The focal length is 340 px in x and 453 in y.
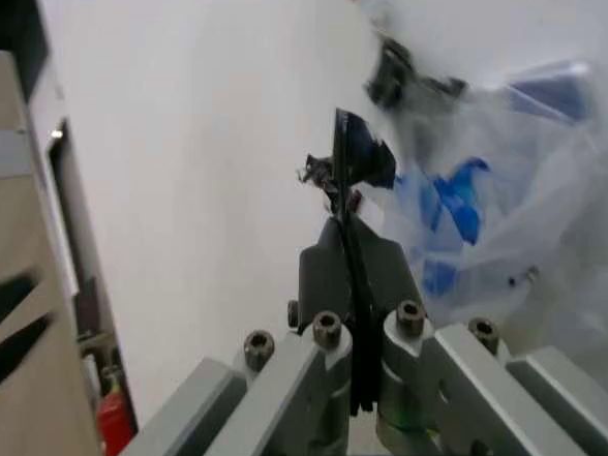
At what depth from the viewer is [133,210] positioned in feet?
2.35

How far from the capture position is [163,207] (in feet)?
2.13

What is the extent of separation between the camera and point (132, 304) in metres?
0.75

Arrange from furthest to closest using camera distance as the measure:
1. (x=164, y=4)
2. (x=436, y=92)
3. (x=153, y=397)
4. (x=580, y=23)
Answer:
(x=153, y=397), (x=164, y=4), (x=436, y=92), (x=580, y=23)

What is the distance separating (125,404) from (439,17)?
0.90 meters

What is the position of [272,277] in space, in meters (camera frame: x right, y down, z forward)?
(-0.047, 0.055, 0.501)

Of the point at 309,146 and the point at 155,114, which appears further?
the point at 155,114

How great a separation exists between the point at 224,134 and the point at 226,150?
1.9 cm

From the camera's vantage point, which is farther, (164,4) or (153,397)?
(153,397)

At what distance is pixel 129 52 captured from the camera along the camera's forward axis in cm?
66.6

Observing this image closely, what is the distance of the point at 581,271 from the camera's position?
0.28 metres

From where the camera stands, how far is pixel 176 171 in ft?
2.02

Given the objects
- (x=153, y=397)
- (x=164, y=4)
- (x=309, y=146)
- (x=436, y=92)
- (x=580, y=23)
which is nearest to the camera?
(x=580, y=23)

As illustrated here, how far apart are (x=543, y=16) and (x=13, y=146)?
271.2 centimetres

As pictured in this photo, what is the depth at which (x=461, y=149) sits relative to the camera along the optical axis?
0.33m

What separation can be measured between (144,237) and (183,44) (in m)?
0.31

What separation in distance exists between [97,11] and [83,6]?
2.92 inches

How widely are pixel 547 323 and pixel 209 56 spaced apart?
1.697 feet

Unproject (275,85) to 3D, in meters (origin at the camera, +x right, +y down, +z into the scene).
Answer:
(-0.039, -0.148, 0.465)

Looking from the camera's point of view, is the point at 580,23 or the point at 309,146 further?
the point at 309,146

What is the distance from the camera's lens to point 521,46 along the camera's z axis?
298 mm

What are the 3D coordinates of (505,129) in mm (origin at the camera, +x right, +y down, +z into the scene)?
(186, -68, 306)

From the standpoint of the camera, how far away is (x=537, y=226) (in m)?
0.29
